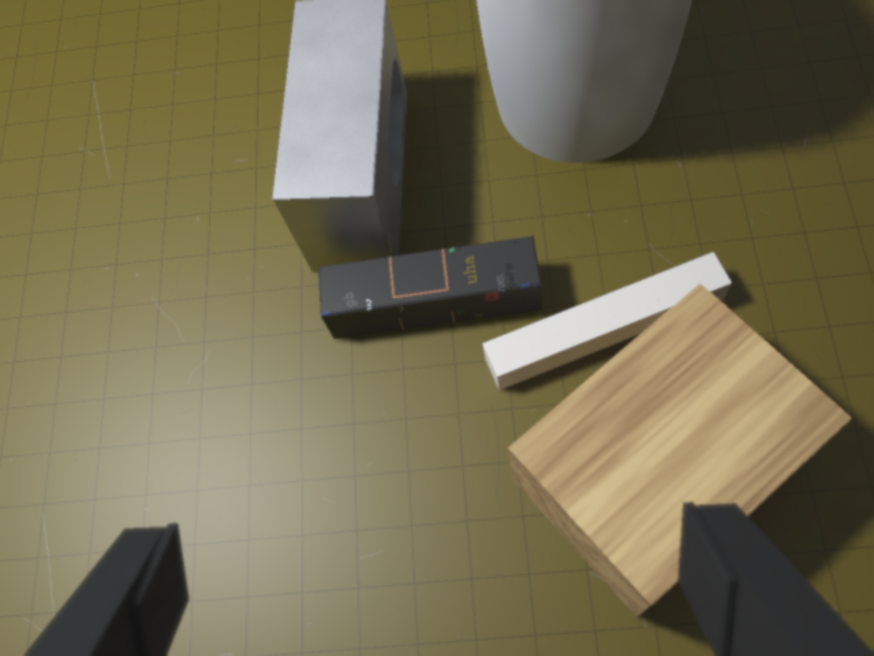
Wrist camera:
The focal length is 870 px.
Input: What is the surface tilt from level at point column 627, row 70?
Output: approximately 88 degrees
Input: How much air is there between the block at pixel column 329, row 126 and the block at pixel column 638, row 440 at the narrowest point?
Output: approximately 11 cm
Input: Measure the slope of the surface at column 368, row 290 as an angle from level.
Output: approximately 0 degrees
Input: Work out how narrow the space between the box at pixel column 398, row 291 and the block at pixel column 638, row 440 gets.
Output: approximately 5 cm
